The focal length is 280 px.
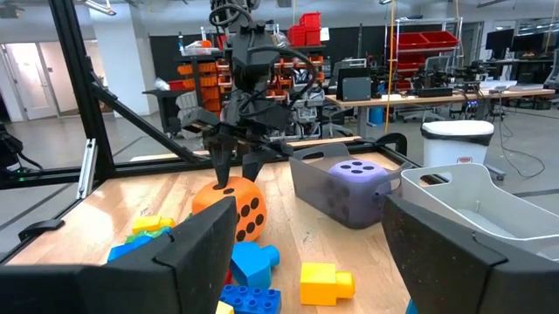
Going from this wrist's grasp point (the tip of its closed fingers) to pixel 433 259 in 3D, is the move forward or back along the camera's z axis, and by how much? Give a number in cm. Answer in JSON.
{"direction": "back", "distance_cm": 3.5}

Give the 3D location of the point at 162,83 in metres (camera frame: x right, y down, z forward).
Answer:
(-1.458, -0.938, 3.473)

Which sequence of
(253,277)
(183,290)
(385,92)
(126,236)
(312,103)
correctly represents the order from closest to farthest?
(183,290), (253,277), (126,236), (312,103), (385,92)

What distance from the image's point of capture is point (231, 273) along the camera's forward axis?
339mm

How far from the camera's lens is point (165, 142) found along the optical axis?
2.387 feet

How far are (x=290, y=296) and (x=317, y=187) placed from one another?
20.6 centimetres

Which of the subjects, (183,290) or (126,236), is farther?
(126,236)

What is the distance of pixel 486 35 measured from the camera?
4574 millimetres

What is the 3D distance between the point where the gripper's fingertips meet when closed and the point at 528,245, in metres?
0.276

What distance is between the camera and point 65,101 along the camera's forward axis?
15.011ft

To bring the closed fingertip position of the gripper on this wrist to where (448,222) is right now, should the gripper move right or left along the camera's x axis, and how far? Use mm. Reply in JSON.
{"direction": "right", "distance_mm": 36}

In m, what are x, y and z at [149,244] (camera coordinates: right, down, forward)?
(-0.031, 0.020, 0.068)

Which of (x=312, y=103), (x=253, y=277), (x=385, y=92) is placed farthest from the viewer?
(x=385, y=92)

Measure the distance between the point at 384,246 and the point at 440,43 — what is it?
4235 mm

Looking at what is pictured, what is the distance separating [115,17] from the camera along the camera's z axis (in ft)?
14.057

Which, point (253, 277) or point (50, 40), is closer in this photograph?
point (253, 277)

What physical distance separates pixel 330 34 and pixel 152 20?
2763 mm

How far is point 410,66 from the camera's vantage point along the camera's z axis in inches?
140.38

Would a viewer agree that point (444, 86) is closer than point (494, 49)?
Yes

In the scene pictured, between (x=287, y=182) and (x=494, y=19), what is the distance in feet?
18.717

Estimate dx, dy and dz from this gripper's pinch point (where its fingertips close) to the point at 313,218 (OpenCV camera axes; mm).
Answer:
(44, 81, 368)

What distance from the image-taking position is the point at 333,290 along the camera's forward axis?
0.966ft

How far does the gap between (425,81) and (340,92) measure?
826mm

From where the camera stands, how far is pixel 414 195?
39.0 centimetres

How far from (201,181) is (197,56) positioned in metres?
2.040

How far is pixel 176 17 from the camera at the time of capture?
4383mm

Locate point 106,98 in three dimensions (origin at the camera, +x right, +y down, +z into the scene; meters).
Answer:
(-0.410, -0.144, 0.662)
